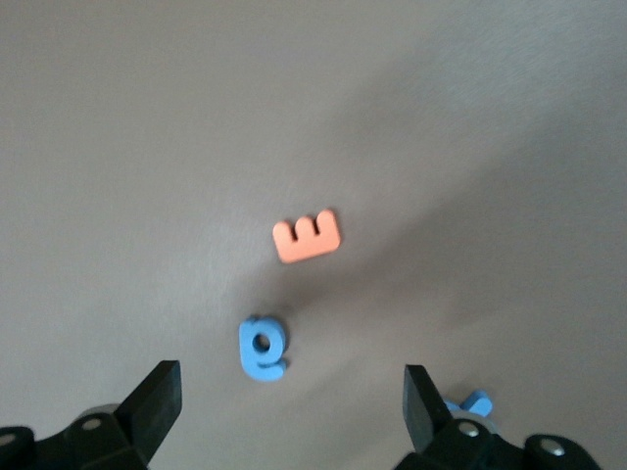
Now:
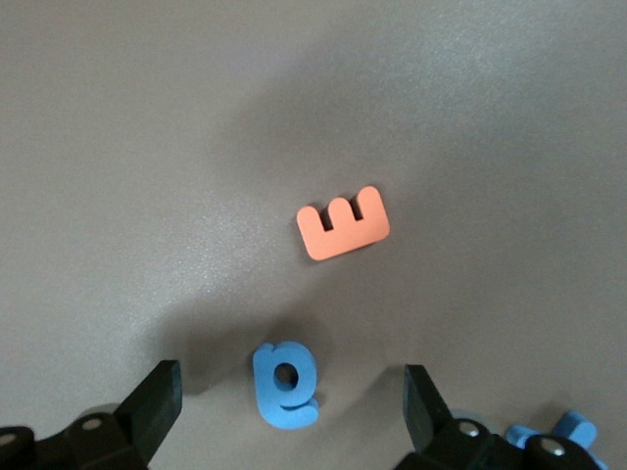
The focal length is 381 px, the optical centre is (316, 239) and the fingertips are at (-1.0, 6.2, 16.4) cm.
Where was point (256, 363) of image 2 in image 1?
[241, 332]
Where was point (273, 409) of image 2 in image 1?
[252, 366]
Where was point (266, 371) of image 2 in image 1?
[248, 338]
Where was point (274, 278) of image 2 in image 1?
[257, 273]
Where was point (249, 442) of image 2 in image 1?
[234, 388]
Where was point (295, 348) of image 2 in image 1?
[270, 322]
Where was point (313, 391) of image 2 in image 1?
[281, 354]
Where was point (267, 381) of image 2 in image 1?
[249, 345]
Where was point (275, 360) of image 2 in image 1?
[255, 331]
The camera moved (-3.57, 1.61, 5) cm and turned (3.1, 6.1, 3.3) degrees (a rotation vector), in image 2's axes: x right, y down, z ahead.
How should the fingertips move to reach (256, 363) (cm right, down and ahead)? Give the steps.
Match in image 1: (241, 332)
Lens distortion: small
With the camera's turn undone = (241, 332) rotated by (-3.1, -6.1, -3.3) degrees = (203, 363)
Disparity in x = 203 − 256 = -53 px
Pixels from centre = 203 − 316 = -113 px
Depth = (focal length × move right − pixels from centre × move ahead) ÷ disparity = (381 × (-3.57) − (-113) × 5) ÷ (-53) = (-1360.17 − (-565)) ÷ (-53) = -795.17 ÷ (-53) = 15.0 cm
Right of the camera = (x − centre x) × depth ÷ focal length = (256 − 316) × 15.0 ÷ 381 = -2.4 cm
Down from the camera = (y − centre y) × depth ÷ focal length = (363 − 239) × 15.0 ÷ 381 = 4.9 cm
From the fingertips = (right, down, depth) − fingertips = (-2.4, 4.9, 15.0) − (-1.0, 6.2, 16.4) = (-1.4, -1.3, -1.4) cm
Is that point where the fingertips would close? maybe
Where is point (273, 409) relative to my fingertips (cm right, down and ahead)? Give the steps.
Match in image 1: (252, 366)
Lens distortion: small
With the camera's turn undone = (252, 366) rotated by (-3.1, -6.1, -3.3) degrees = (216, 398)
Disparity in x = 216 − 273 = -57 px
Pixels from centre = 216 − 316 = -100 px
Depth = (focal length × move right − pixels from centre × move ahead) ÷ disparity = (381 × (-3.57) − (-100) × 5) ÷ (-57) = (-1360.17 − (-500)) ÷ (-57) = -860.17 ÷ (-57) = 15.1 cm
Right of the camera = (x − centre x) × depth ÷ focal length = (273 − 316) × 15.1 ÷ 381 = -1.7 cm
Down from the camera = (y − centre y) × depth ÷ focal length = (409 − 239) × 15.1 ÷ 381 = 6.7 cm
From the fingertips = (right, down, depth) − fingertips = (-1.7, 6.7, 15.1) − (-1.0, 6.2, 16.4) = (-0.7, 0.5, -1.3) cm
Is that point where the fingertips would close? yes
